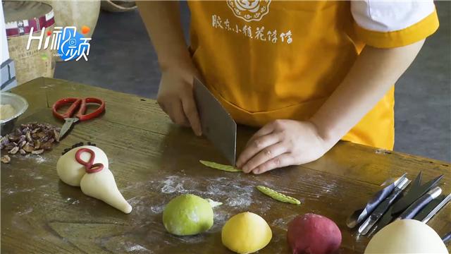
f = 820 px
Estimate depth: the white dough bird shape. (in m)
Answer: 1.34 metres.
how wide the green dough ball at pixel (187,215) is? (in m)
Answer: 0.08 metres.
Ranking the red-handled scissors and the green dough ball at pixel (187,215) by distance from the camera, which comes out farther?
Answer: The red-handled scissors.
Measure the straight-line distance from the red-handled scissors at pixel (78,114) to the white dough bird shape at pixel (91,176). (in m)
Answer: 0.29 metres.
